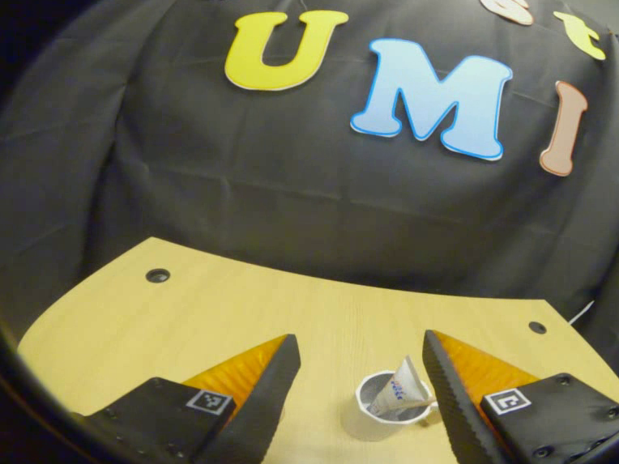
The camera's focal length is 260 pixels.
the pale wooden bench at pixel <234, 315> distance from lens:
46.3 centimeters
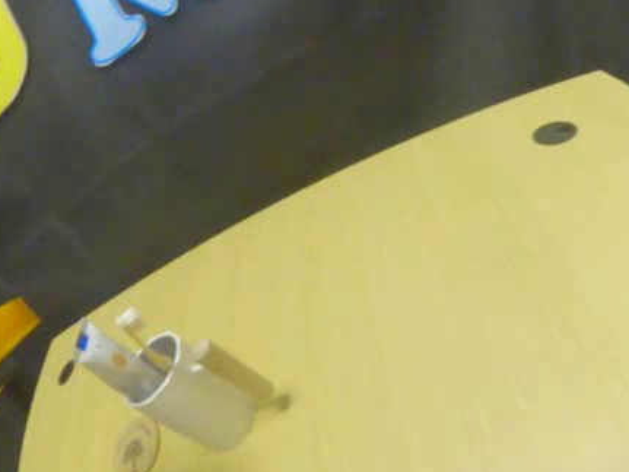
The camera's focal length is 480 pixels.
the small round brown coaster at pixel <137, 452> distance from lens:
46.3 centimeters
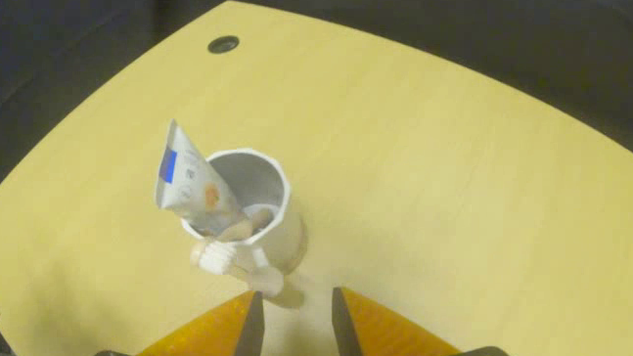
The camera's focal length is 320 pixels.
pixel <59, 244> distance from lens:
30.6 centimeters
